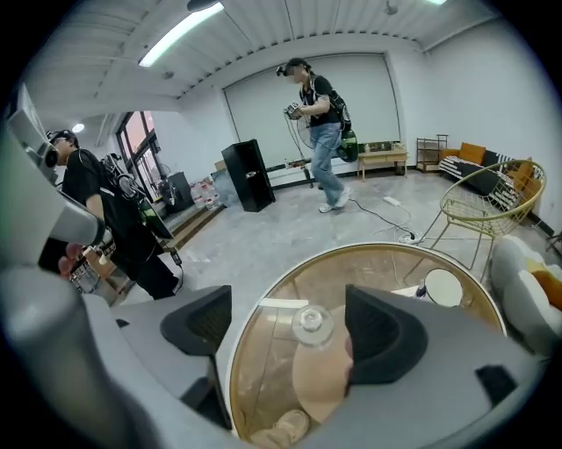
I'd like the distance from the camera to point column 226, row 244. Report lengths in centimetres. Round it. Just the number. 153
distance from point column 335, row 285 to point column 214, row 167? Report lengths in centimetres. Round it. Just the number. 358
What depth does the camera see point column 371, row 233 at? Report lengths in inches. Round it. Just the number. 41
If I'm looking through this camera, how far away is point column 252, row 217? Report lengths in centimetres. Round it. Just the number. 202
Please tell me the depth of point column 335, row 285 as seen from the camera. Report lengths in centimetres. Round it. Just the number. 37
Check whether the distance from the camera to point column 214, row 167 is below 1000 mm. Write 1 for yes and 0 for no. 0
